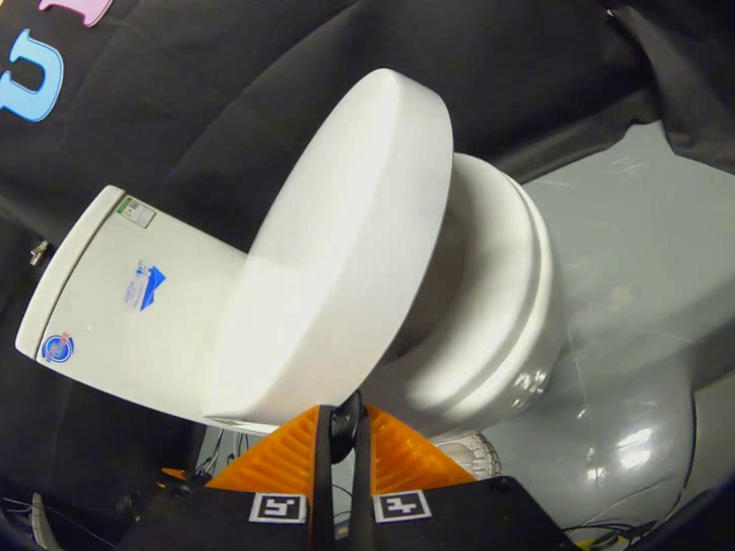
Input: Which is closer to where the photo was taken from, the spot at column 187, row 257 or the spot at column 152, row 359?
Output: the spot at column 152, row 359
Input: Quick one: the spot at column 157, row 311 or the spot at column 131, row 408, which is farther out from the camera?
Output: the spot at column 131, row 408
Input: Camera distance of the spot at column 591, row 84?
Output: about 0.462 metres
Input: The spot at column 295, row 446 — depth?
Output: about 0.102 metres
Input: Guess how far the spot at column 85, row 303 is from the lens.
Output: about 0.344 metres
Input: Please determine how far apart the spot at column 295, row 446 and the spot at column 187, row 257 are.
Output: about 0.475 metres
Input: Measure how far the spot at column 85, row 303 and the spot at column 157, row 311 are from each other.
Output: about 0.114 metres
